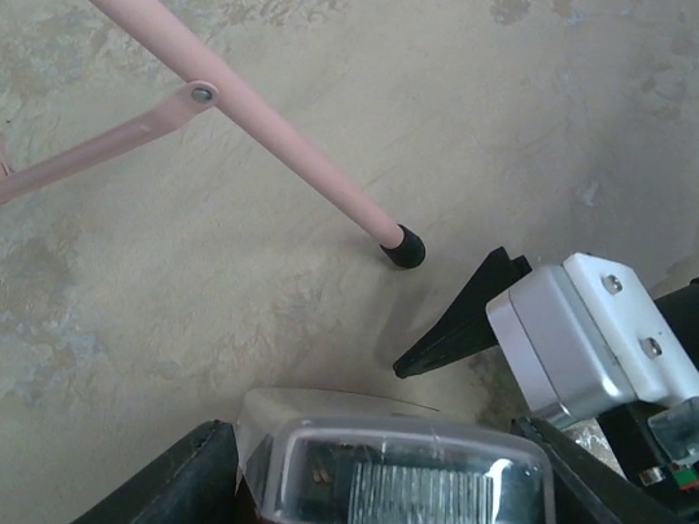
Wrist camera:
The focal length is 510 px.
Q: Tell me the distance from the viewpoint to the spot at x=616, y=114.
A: Somewhere near 0.35 meters.
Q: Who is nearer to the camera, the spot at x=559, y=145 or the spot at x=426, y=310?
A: The spot at x=426, y=310 is closer.
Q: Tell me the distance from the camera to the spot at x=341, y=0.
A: Approximately 0.37 meters.
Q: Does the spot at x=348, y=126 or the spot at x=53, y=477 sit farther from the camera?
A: The spot at x=348, y=126 is the farther one.
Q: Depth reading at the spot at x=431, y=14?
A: It's 0.37 meters away.
